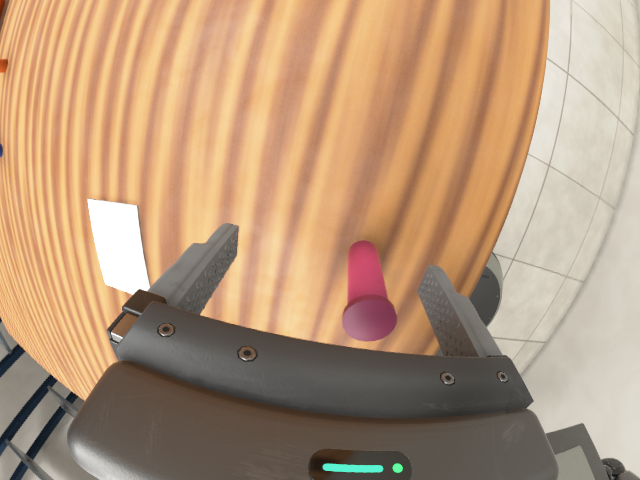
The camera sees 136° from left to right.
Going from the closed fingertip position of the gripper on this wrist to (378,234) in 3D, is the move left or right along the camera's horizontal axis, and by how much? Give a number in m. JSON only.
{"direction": "right", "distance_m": 0.041}

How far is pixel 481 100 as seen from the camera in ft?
0.55

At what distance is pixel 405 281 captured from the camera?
23.6cm

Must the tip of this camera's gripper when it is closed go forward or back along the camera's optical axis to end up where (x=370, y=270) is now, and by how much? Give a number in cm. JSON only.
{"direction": "forward", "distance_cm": 2.5}

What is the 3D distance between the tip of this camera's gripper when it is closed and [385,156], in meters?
0.10

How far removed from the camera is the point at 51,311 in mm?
349

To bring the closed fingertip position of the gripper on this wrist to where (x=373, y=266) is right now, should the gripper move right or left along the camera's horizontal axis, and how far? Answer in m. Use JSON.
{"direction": "right", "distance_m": 0.029}

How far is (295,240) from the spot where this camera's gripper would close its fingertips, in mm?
84

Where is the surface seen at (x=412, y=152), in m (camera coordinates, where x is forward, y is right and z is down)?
(0.192, 0.071, -0.068)

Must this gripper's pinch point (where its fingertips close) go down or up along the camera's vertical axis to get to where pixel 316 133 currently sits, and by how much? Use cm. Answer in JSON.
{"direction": "up", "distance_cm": 9.3}

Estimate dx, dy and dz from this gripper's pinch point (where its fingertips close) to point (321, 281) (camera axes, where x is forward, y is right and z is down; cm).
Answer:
(9.2, -0.6, 2.6)

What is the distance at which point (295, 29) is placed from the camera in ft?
0.53

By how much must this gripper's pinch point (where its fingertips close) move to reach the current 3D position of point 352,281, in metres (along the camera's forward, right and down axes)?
(0.022, 0.014, 0.015)

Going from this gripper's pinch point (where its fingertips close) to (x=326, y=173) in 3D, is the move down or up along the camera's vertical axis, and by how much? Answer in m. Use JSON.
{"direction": "up", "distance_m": 0.064}

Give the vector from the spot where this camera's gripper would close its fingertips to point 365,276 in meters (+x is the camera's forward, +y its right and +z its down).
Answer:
(0.018, 0.022, 0.012)

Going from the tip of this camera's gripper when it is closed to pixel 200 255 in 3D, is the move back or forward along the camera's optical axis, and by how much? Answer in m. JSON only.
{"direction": "back", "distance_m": 0.044}

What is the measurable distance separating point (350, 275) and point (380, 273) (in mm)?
21

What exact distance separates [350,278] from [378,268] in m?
0.02

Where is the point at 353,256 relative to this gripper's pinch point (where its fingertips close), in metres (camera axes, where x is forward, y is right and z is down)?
(0.053, 0.018, 0.001)

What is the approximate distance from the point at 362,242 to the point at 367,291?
72mm
